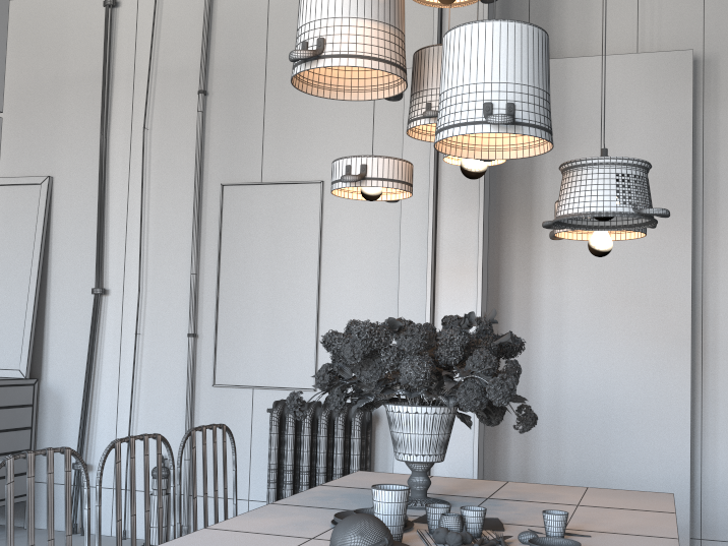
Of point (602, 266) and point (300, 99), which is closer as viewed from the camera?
point (602, 266)

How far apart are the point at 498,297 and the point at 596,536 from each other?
276 cm

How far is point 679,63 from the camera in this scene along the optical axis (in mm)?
4983

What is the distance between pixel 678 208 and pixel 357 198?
2.13 m

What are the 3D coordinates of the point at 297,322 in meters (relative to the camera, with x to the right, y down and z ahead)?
(-0.42, 0.32, 5.73)

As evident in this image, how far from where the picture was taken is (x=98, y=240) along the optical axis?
20.3 feet

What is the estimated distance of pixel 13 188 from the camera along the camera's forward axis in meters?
6.48

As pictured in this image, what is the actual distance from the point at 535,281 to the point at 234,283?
1.98 metres

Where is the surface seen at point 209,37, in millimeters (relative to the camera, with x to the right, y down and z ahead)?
(-1038, -1589, 6123)

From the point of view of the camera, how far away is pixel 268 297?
5.81m

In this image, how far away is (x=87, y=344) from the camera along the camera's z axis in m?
6.21

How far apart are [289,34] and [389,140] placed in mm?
1025

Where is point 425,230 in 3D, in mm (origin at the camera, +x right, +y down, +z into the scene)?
(365, -253, 5353)

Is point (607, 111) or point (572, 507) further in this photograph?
point (607, 111)

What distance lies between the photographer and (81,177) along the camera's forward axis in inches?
250

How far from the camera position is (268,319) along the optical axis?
5792 millimetres

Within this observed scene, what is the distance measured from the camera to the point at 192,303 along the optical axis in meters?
5.90

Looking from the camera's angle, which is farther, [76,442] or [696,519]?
[76,442]

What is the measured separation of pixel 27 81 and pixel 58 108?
342 mm

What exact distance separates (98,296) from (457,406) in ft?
12.8

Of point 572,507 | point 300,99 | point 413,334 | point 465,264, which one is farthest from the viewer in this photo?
point 300,99

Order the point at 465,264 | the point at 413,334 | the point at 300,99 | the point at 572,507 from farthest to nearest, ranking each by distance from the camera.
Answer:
the point at 300,99
the point at 465,264
the point at 572,507
the point at 413,334

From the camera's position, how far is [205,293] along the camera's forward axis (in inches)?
235
